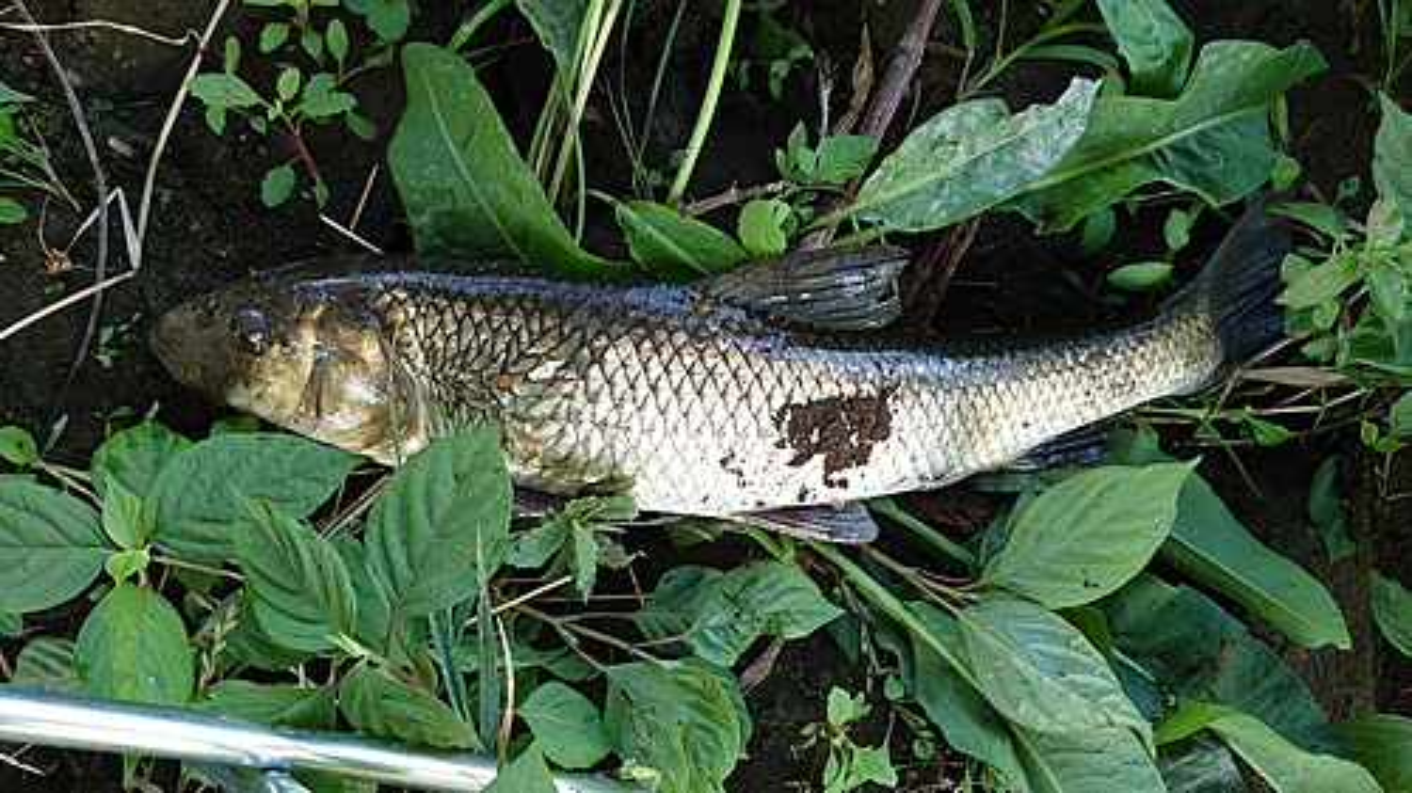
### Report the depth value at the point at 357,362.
The point at 357,362 is at a depth of 22.8 in.

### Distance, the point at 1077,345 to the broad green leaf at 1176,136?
The actual distance between the point at 1077,345 and the broad green leaf at 1176,136 is close to 3.1 in.

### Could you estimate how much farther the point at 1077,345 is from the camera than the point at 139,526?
The range offset of the point at 1077,345 beyond the point at 139,526 is 4.5 in.

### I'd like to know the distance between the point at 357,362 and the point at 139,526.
The actual distance between the point at 357,362 and the point at 139,526 is close to 3.5 in.

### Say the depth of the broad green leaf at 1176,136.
From the look of it, the broad green leaf at 1176,136 is 24.9 in from the camera.

